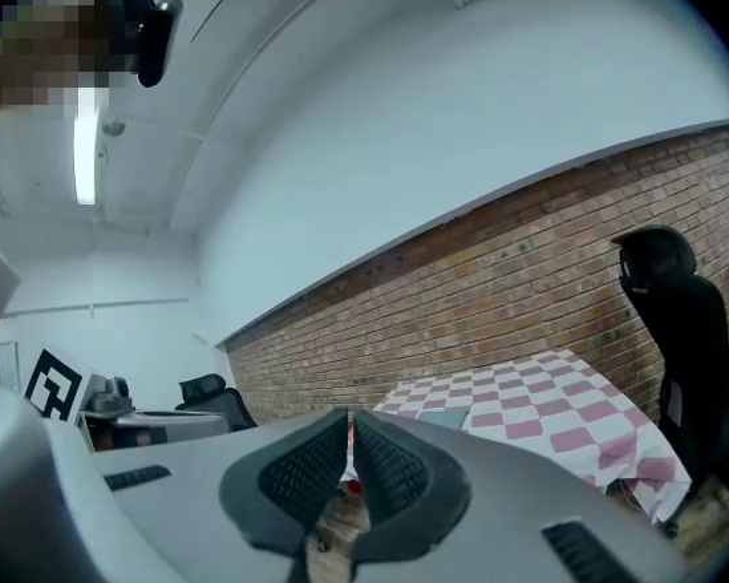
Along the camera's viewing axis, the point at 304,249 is 47 inches out.
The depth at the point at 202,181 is 69 inches.
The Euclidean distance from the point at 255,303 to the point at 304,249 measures 28 inches.
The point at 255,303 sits 60 inches from the camera.
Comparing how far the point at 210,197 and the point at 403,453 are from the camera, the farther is the point at 210,197.
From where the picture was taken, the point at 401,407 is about 28 inches away.
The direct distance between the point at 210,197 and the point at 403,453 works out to 118 inches.
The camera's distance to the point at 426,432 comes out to 3 inches.
